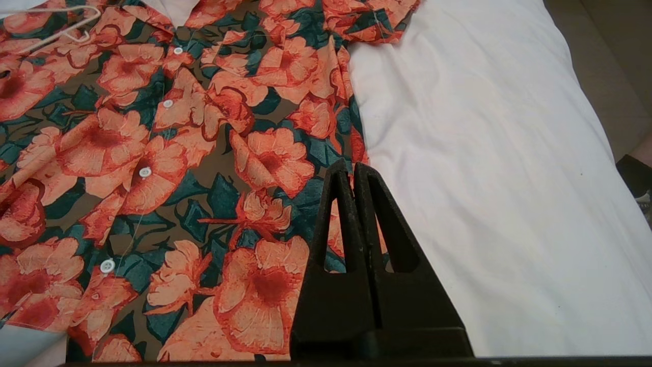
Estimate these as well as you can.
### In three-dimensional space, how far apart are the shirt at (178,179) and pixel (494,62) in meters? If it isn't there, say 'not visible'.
Approximately 0.409 meters.

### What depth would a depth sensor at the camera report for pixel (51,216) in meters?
Approximately 0.328 meters.

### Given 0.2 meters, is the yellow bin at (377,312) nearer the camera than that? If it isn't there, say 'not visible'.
not visible

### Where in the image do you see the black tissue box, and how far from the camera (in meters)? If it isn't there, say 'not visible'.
not visible

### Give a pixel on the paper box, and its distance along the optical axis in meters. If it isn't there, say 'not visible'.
not visible

